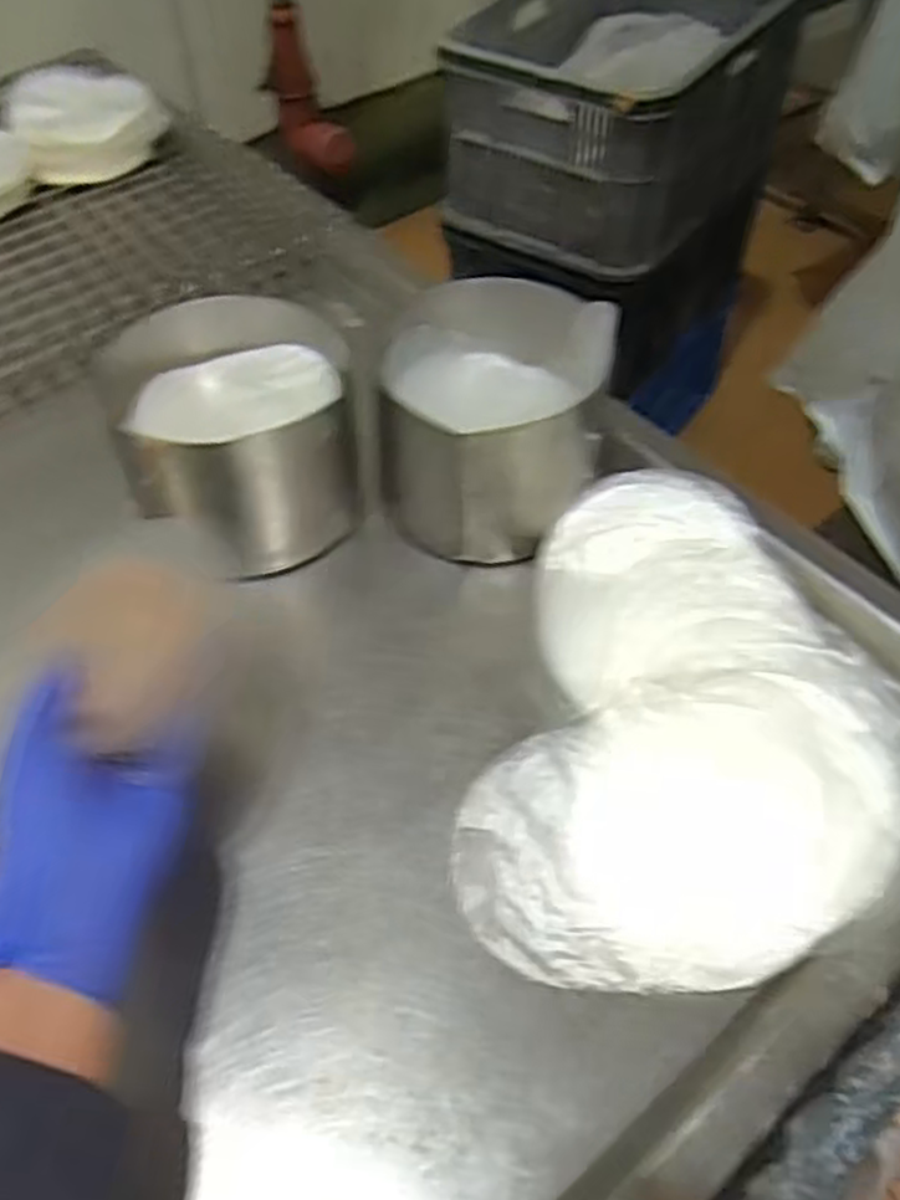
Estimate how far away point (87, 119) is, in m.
0.878
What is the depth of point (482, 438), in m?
0.530
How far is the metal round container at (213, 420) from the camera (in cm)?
59.2
